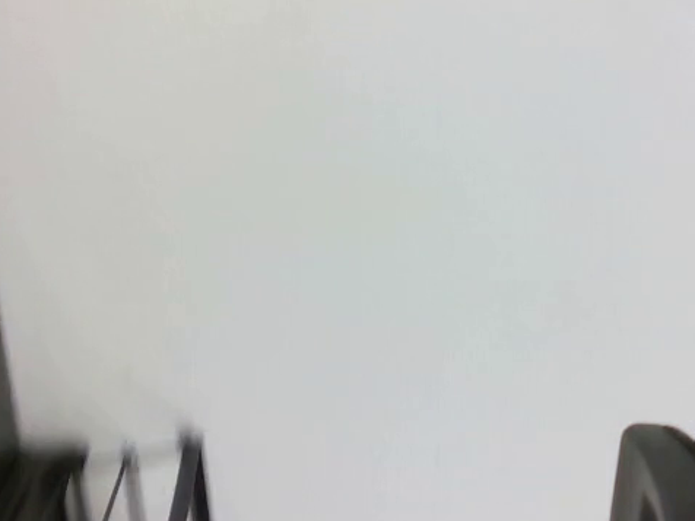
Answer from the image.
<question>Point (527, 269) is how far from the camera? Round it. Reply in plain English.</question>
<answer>Looking through the camera, point (527, 269) is about 65cm away.</answer>
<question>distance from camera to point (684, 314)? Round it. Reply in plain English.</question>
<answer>The camera is separated from point (684, 314) by 65cm.</answer>
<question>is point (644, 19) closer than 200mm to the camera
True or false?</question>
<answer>false</answer>
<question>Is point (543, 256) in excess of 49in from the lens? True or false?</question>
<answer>false</answer>
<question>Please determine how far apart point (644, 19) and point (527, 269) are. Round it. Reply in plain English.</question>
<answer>The direct distance between point (644, 19) and point (527, 269) works out to 19cm.</answer>
